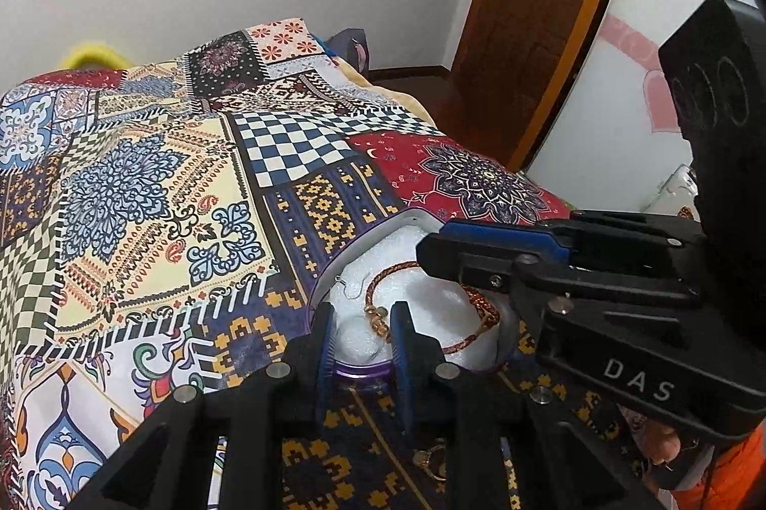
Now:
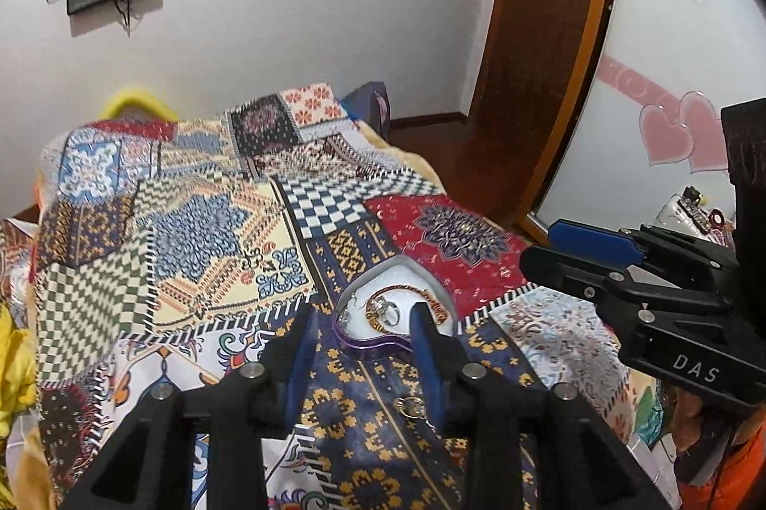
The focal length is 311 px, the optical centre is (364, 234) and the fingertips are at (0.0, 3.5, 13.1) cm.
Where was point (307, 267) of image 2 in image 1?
[263, 232]
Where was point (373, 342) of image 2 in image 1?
[378, 368]
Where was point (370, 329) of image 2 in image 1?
[373, 338]
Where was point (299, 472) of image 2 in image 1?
out of view
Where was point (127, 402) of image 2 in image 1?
[27, 453]
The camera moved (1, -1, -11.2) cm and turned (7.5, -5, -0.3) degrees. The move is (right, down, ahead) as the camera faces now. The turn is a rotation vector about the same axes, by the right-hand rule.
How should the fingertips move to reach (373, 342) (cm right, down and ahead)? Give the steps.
Match in image 1: (378, 368)
Lens distortion: small
Corrected for the turn = (378, 368) rotated by (-7.5, 5, 0.3) degrees = (406, 421)
Disparity in y = 421 - 342 = 79 px
Pixels from centre = 421 - 234 = 187 px
Depth = (focal length * move down - pixels from centre * move ahead) / disparity = (311 * (-1) - 187 * (-11.2)) / 79 = (-311 - (-2094.4)) / 79 = 1783.4 / 79 = 22.6 cm
Right of the camera ~ 0.7 cm
Down from the camera ~ 8.2 cm
Offset = (right, down, depth) - fingertips = (0.7, 8.2, 22.6) - (0.0, 3.5, 13.1) = (0.7, 4.7, 9.5) cm
Is that point where the fingertips would close? no
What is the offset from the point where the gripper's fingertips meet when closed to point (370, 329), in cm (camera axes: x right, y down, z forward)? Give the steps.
Match in image 1: (373, 338)
Lens distortion: small
Corrected for the turn = (373, 338) rotated by (-7.5, 5, 0.3) degrees = (401, 387)
Disparity in y = 387 - 329 = 58 px
Pixels from centre = 387 - 234 = 153 px
Depth = (focal length * move down - pixels from centre * move ahead) / disparity = (311 * (-1) - 153 * (-11.2)) / 58 = (-311 - (-1713.6)) / 58 = 1402.6 / 58 = 24.2 cm
Right of the camera ~ 0.5 cm
Down from the camera ~ 7.7 cm
Offset = (right, down, depth) - fingertips = (0.5, 7.7, 24.2) - (0.0, 3.5, 13.1) = (0.5, 4.2, 11.1) cm
Is that point where the fingertips would close? no
